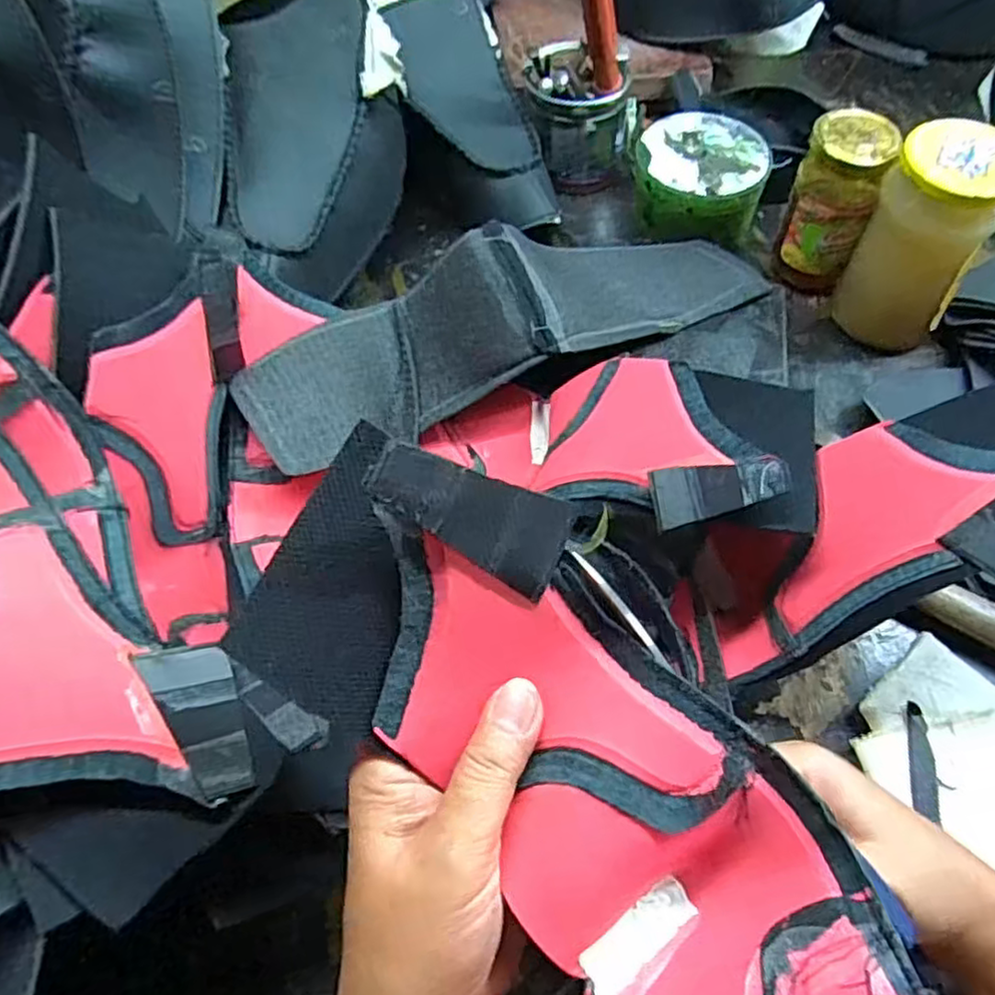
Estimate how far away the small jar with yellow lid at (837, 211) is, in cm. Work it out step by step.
Edge pixels: (868, 110), (804, 291)
True size ≈ 13.9 cm
Size in the image = √((868 − 804)² + (291 − 110)²) = 192 px
Focal length ≈ 690 px
Distance from the camera = focal length × true size / size in the image = 690 × 13.9 / 192 = 50.0 cm
